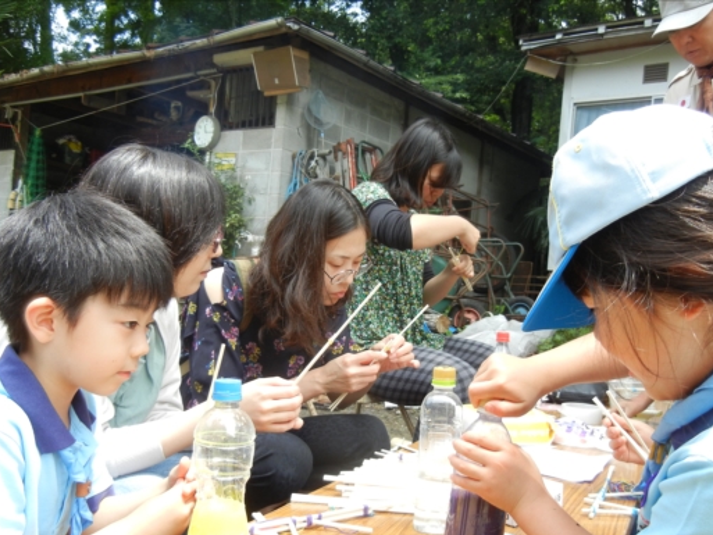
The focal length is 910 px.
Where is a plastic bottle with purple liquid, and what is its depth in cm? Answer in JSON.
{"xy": [474, 520], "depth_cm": 85.5}
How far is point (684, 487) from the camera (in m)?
0.721
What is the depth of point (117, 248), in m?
0.987
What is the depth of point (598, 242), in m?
0.797
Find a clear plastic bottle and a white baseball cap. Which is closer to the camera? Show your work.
Clear plastic bottle: pixel (221, 482), depth ≈ 98.7 cm
White baseball cap: pixel (626, 185), depth ≈ 76.4 cm
Comparison: 76.4 < 98.7
Closer to the camera: white baseball cap
